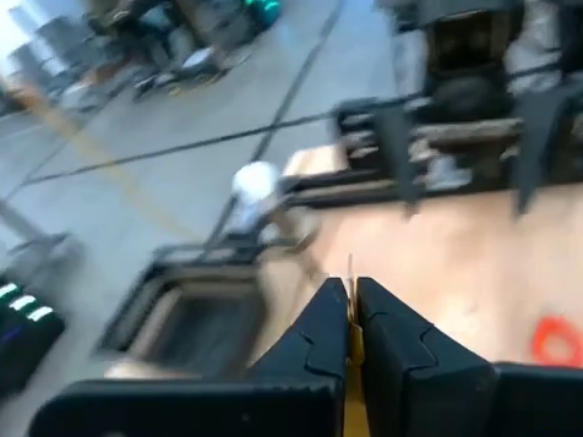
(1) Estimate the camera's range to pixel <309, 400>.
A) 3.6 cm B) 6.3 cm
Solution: A) 3.6 cm
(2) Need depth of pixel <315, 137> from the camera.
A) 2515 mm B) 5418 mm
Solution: A) 2515 mm
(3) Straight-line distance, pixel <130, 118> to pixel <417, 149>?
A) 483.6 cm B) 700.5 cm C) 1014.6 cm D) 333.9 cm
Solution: A) 483.6 cm
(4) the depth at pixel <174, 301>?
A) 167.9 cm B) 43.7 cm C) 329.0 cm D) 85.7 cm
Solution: B) 43.7 cm
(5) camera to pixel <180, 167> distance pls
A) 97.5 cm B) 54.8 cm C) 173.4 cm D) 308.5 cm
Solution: D) 308.5 cm
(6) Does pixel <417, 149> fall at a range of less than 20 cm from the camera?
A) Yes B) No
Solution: B) No
